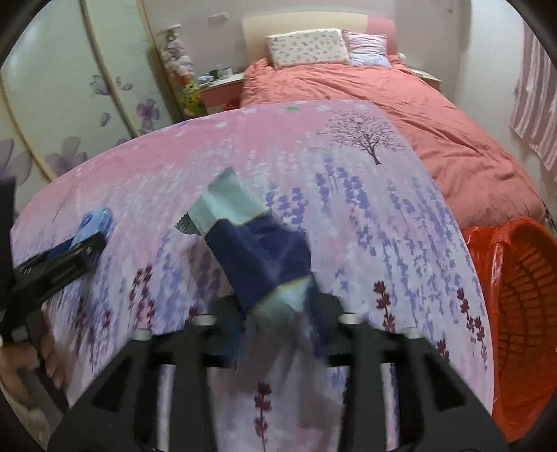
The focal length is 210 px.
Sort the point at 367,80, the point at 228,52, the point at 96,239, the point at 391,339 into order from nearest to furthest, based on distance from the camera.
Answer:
1. the point at 391,339
2. the point at 96,239
3. the point at 367,80
4. the point at 228,52

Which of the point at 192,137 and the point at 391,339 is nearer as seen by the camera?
the point at 391,339

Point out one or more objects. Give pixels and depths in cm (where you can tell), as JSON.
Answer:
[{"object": "salmon quilt", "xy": [417, 114], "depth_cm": 78.4}, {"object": "orange basket", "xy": [522, 295]}]

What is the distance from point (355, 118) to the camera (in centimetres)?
26.2

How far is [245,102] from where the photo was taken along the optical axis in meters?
1.085

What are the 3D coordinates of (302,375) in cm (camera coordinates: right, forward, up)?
(1.4, 10.3, -8.6)

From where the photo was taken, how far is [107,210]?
0.648 feet

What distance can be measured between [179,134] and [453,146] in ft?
3.094

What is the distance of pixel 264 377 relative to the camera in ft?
0.344

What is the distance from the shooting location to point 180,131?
12.47 inches

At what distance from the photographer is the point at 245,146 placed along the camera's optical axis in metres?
0.247

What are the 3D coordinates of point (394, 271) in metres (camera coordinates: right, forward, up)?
(0.081, 0.133, -0.031)

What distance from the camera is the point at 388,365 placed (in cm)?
9.5

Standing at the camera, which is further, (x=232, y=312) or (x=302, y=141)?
(x=302, y=141)

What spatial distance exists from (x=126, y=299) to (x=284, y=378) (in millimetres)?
141

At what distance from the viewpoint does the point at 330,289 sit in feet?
0.440

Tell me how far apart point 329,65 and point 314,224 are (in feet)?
5.958

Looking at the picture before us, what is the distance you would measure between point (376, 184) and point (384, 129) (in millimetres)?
116
